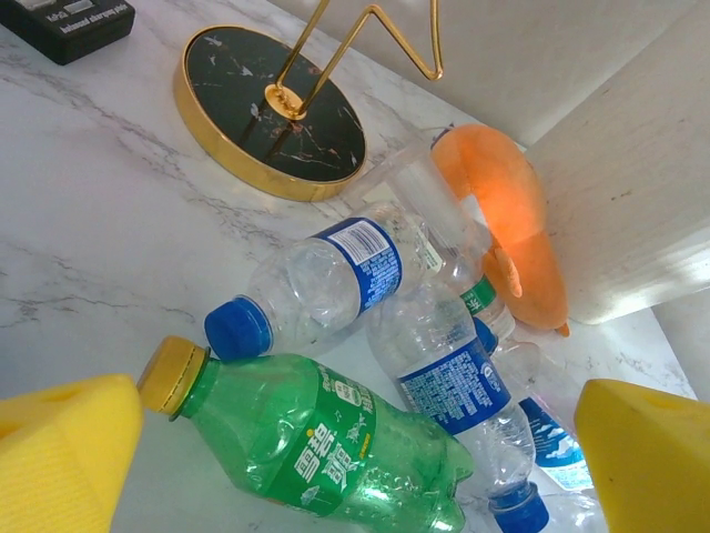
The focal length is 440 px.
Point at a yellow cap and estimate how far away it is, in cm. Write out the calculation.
Location: (171, 372)
Edges: (151, 408), (188, 341)
Size in pixels = sqrt((188 - 151)^2 + (408 - 341)^2) = 77 px
Real size ≈ 2.8 cm
Distance = focal length * real size / size in pixels = 440 * 2.8 / 77 = 16.0 cm
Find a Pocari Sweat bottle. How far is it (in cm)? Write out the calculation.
Location: (306, 293)
Edges: (296, 243), (340, 329)
Size in pixels = sqrt((340 - 296)^2 + (329 - 243)^2) = 97 px
Real size ≈ 5.2 cm
Distance = focal length * real size / size in pixels = 440 * 5.2 / 97 = 23.6 cm
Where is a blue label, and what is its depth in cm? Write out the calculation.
Location: (459, 389)
Edges: (440, 360), (473, 425)
Size in pixels = sqrt((473 - 440)^2 + (425 - 360)^2) = 73 px
Real size ≈ 4.0 cm
Distance = focal length * real size / size in pixels = 440 * 4.0 / 73 = 24.1 cm
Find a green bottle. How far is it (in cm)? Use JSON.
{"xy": [300, 435], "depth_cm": 17.2}
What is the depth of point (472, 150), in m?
0.354
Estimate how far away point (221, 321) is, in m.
0.201
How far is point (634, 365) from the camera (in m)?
0.523
